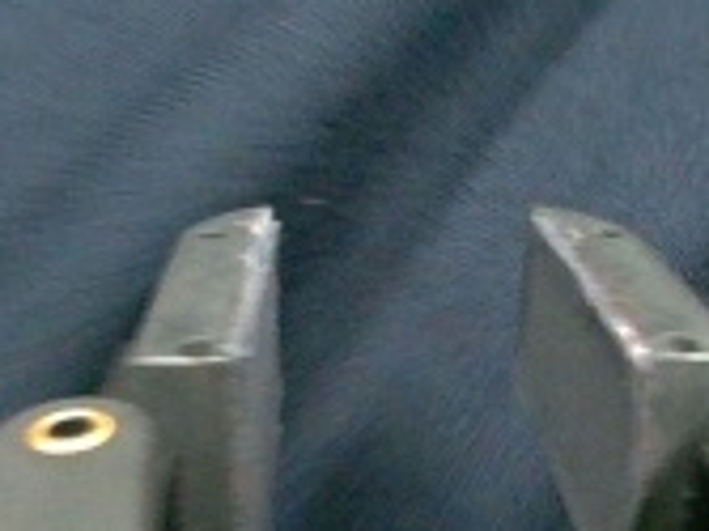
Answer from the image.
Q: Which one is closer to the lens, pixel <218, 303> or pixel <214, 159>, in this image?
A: pixel <218, 303>
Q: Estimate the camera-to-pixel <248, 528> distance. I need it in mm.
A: 84
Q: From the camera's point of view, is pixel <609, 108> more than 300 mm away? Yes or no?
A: no
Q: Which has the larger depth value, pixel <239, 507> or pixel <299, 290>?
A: pixel <299, 290>
